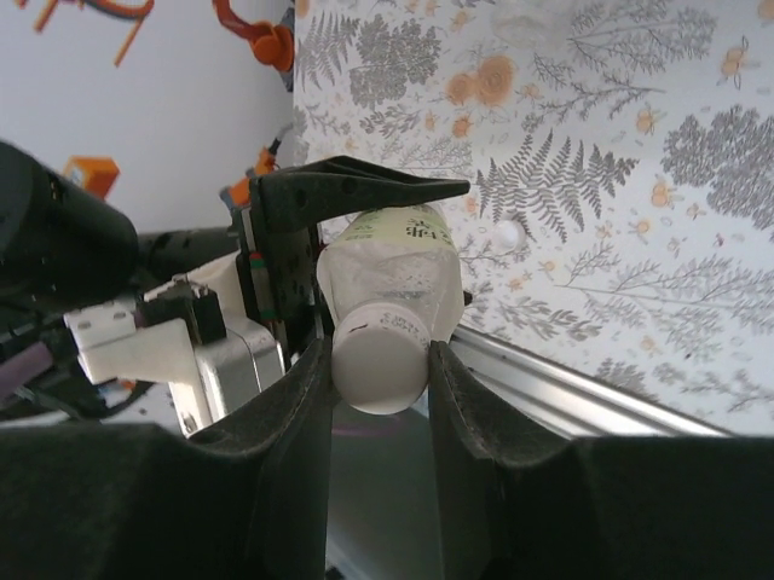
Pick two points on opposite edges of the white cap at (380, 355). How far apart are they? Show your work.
Actual size: about 3.3 cm
Edge pixels: (377, 414), (383, 303)
Apparent size = sqrt((383 - 377)^2 + (414 - 303)^2) = 111 px
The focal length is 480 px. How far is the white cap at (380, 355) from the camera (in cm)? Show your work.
Distance = focal length * actual size / apparent size = 480 * 3.3 / 111 = 14.3 cm
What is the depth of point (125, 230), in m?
0.220
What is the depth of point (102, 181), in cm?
63.5
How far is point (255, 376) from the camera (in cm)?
15.6
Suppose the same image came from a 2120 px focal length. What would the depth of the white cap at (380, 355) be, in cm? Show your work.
Distance = focal length * actual size / apparent size = 2120 * 3.3 / 111 = 63.0 cm
